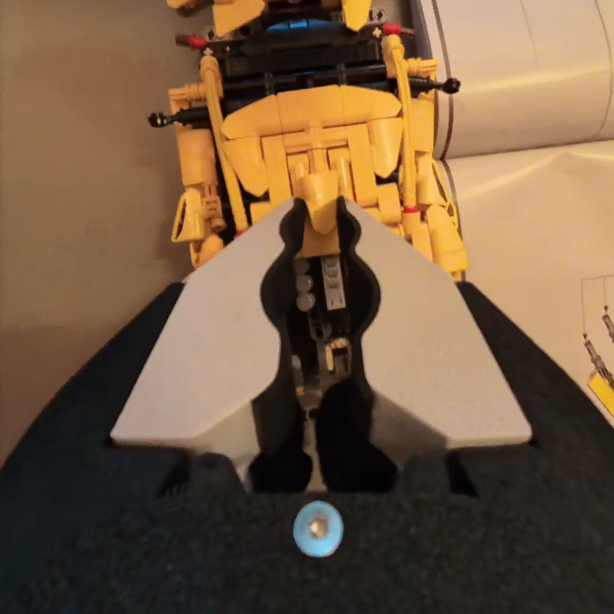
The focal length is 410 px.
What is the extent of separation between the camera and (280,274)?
0.100 metres

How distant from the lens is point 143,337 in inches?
3.34

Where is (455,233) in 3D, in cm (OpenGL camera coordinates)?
(6.5, 3.4, -17.3)

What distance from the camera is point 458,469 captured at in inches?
2.55

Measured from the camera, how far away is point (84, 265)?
22.0cm

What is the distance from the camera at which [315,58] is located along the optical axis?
0.536ft

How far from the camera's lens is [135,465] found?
0.066 meters

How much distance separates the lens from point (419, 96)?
0.555 ft

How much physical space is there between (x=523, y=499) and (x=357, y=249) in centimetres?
6.4

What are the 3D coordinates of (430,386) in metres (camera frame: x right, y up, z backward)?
(0.022, -0.013, -0.073)

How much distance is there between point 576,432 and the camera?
0.216ft

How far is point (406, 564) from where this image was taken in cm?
5.1

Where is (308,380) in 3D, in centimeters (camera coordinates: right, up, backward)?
(0.1, -3.1, -19.5)

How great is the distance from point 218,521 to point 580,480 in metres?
0.050
